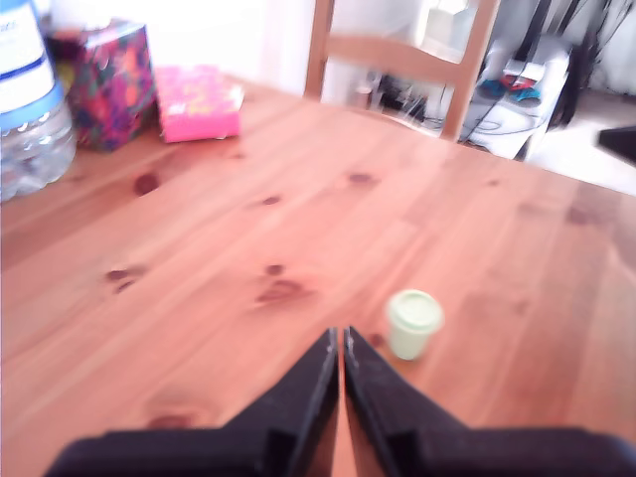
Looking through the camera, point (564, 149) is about 213.7 cm away.
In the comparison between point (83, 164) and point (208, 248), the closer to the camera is point (208, 248).
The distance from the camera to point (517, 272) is 39.9 cm.
